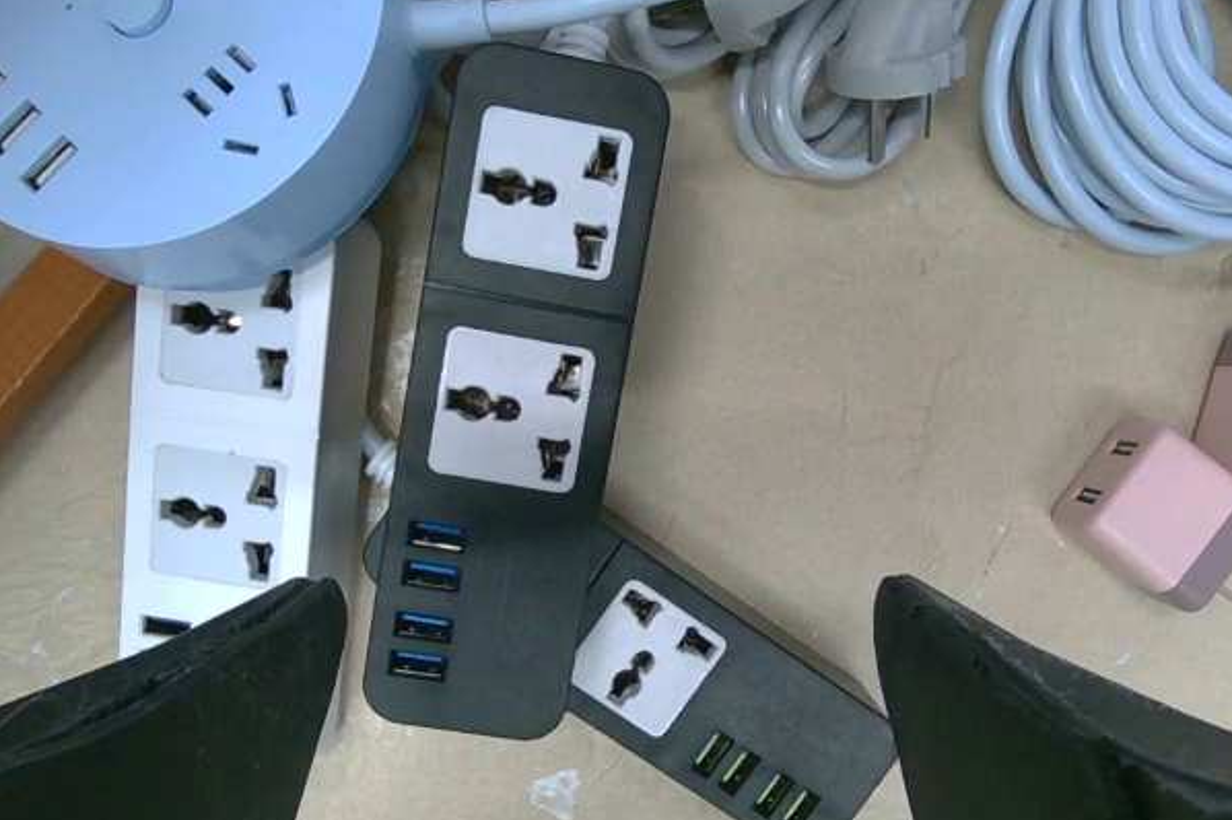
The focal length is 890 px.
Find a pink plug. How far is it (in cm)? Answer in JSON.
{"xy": [1156, 509], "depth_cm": 25.7}
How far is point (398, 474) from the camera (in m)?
0.204
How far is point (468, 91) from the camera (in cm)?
19.6
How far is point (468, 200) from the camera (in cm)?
19.9
